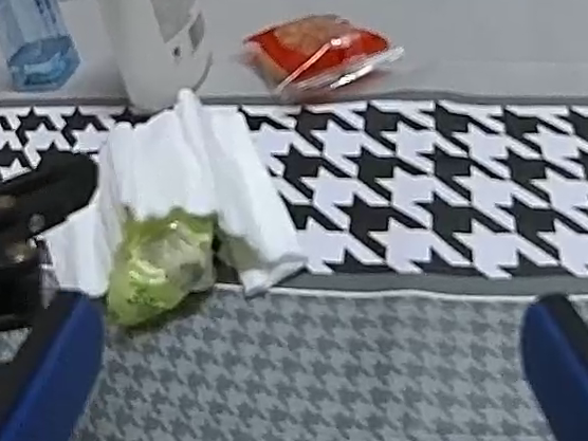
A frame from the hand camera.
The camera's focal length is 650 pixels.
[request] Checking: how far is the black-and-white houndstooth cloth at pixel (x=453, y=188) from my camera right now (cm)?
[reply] 28.5
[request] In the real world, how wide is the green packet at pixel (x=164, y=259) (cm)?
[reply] 4.0
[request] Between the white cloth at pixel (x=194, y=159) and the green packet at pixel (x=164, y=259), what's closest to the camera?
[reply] green packet
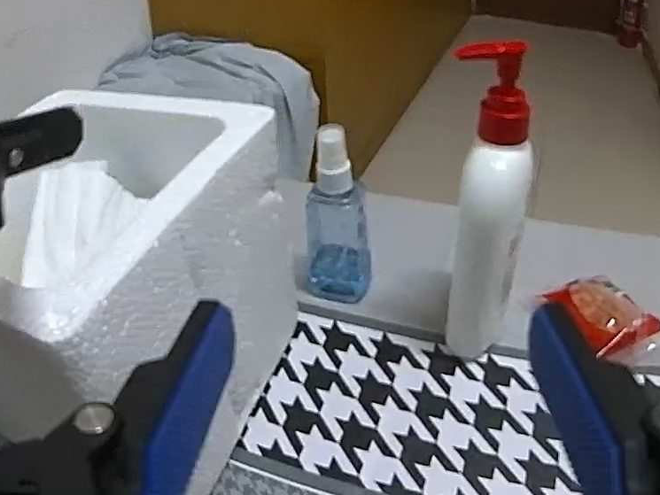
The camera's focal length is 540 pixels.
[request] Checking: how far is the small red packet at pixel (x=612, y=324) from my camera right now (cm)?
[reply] 32.3
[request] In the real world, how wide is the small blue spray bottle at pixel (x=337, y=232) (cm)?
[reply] 3.8
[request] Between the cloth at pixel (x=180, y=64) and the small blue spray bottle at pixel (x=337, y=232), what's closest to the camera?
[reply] small blue spray bottle
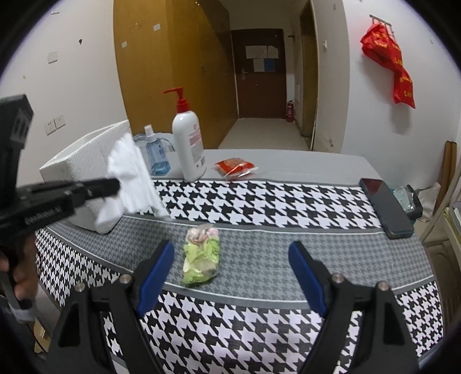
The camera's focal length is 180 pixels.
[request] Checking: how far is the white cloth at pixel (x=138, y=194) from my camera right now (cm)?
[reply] 17.2
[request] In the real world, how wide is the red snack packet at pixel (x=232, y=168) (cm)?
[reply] 6.9
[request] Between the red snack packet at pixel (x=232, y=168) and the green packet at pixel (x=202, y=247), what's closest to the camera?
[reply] green packet
